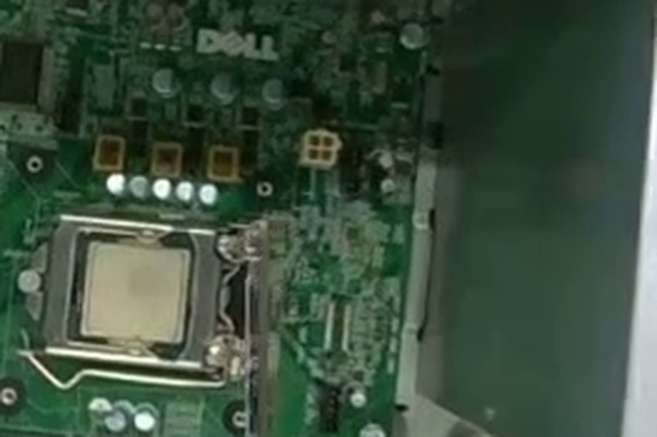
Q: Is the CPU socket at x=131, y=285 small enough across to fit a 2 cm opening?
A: No
